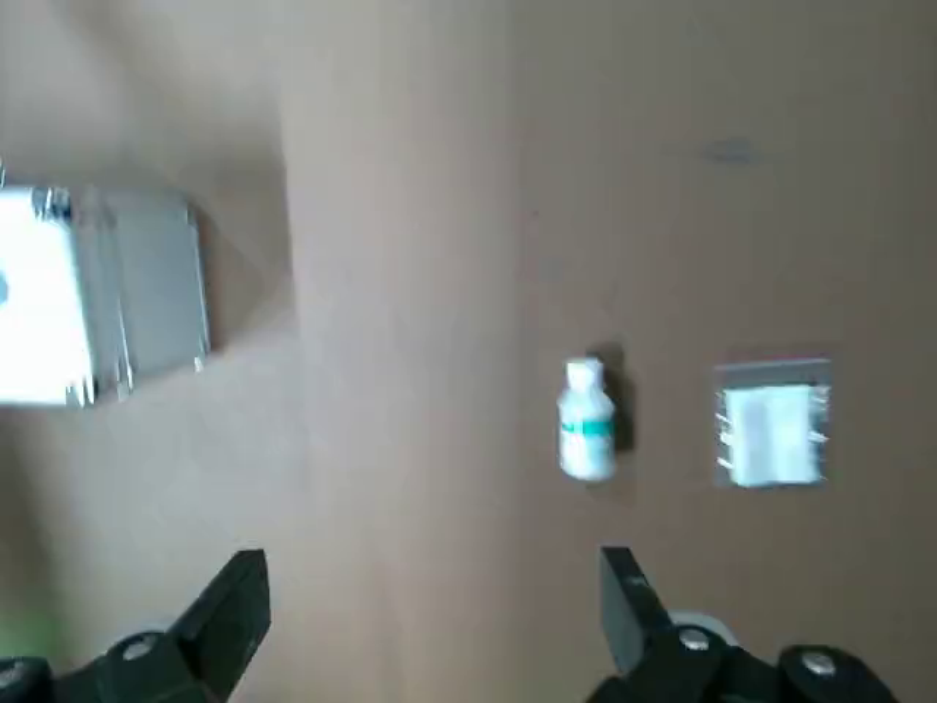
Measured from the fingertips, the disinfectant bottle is 35 cm away.
